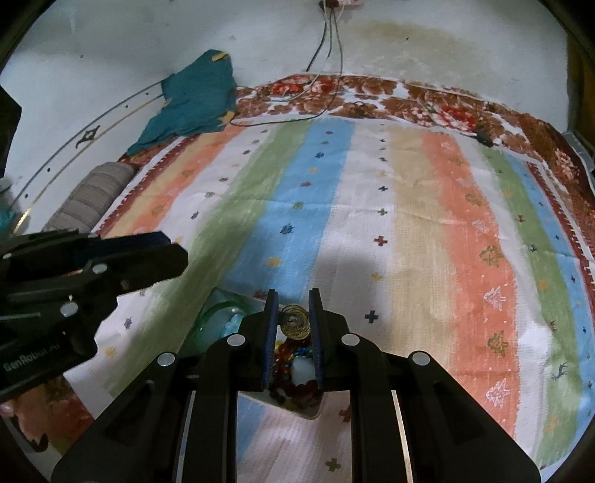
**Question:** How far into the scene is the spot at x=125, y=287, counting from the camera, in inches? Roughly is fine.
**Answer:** 3 inches

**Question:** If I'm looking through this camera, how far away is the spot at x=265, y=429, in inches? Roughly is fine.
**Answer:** 7 inches

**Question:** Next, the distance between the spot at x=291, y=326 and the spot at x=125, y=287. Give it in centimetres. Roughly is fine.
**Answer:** 8 centimetres

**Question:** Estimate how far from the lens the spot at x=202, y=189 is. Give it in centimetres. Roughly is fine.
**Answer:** 45 centimetres

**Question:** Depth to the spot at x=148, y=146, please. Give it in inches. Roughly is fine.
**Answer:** 28 inches

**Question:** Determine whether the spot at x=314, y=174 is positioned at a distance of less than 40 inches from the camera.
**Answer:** yes

